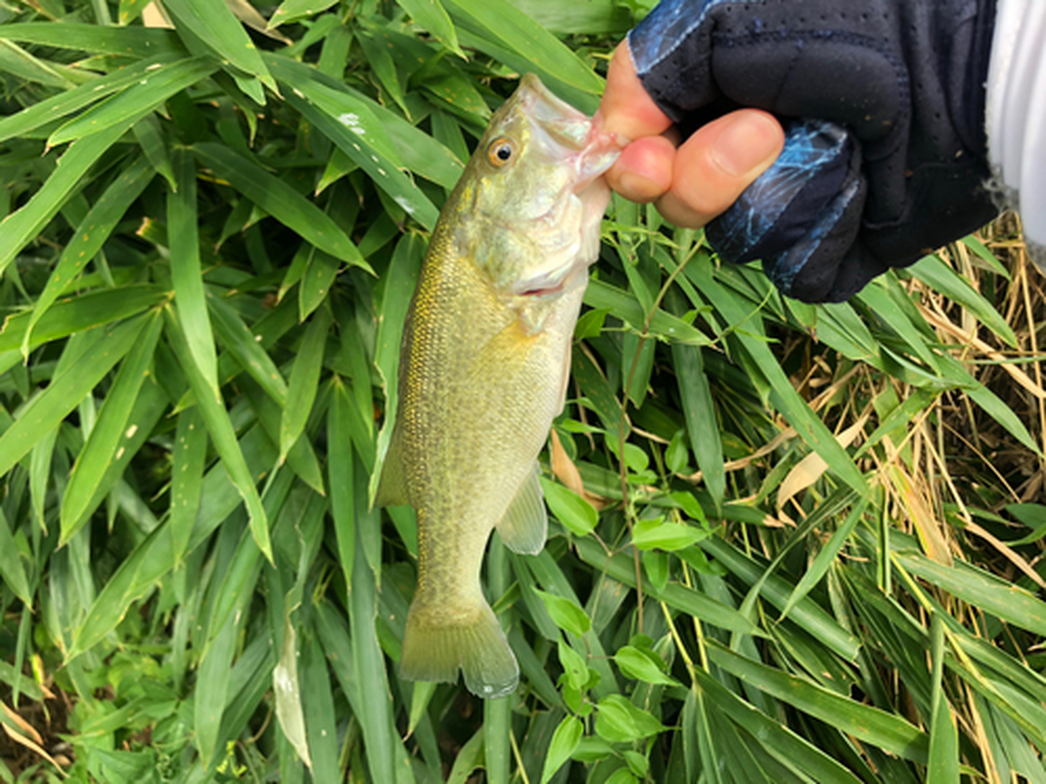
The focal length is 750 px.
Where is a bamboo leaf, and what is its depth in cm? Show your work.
Position in the image: (220, 435)
Opposite edges: (168, 308), (270, 559)
Size in the image = sqrt((270 - 168)^2 + (559 - 308)^2) = 271 px
Actual size: about 8.5 cm
Distance from the camera = focal length * actual size / size in the image = 750 * 8.5 / 271 = 23.5 cm
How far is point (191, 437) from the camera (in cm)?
26.7
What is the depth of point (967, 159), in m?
0.161
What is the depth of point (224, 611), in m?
0.267
